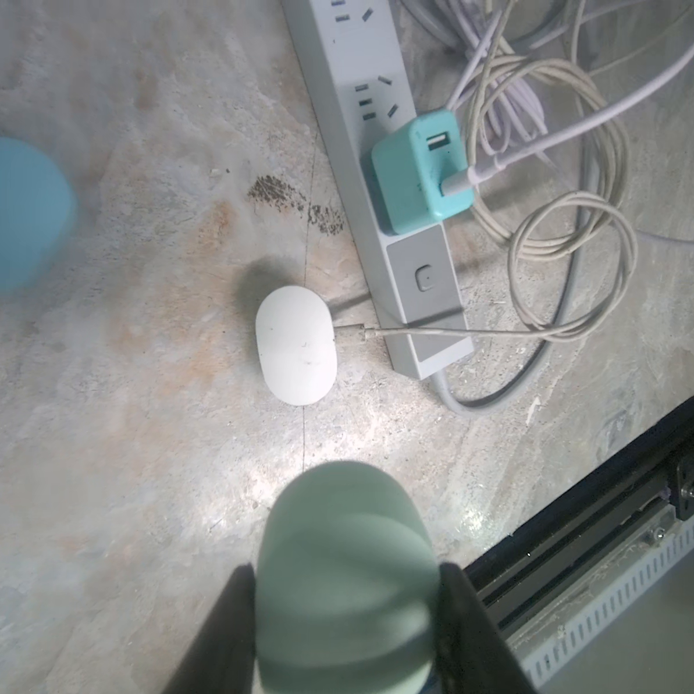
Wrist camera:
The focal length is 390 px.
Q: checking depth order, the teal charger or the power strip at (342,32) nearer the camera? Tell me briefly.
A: The teal charger is nearer.
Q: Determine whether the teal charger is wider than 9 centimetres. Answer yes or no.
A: No
